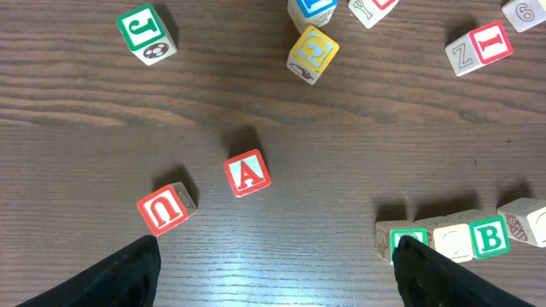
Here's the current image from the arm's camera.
Across and up/down, how far is the block located at x=141, y=25 from where the TCP is pointing? Measure in centimetres. Format: JSON Positive means right and down.

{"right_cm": -10.3, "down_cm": -6.8}

My fingers vs the cube located at x=522, y=213: how far apart, left to right? Measure in centimetres. Format: JSON Use signs: + is right.

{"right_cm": 20.9}

What forward distance along the tool axis separates the fingertips from the cube located at x=522, y=213? Measure in centimetres. Format: JSON

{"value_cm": 11.5}

Range to the block located at x=141, y=25? Measure in centimetres. Format: JSON

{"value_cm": 21.3}

